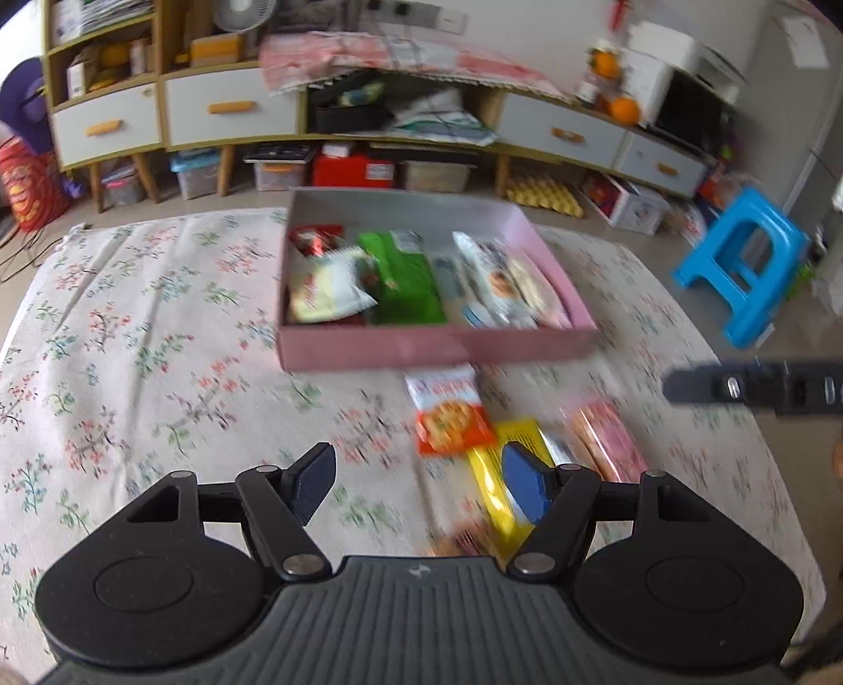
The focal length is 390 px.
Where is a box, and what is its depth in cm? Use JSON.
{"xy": [627, 205], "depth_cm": 119.9}
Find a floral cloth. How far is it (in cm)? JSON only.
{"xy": [141, 367], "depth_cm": 24.2}
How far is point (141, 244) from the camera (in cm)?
32.7
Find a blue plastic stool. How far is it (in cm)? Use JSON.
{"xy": [715, 257], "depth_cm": 100.7}
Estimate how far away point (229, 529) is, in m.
0.192
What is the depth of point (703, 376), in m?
0.135
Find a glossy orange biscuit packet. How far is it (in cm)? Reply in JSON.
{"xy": [452, 422], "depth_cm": 25.2}
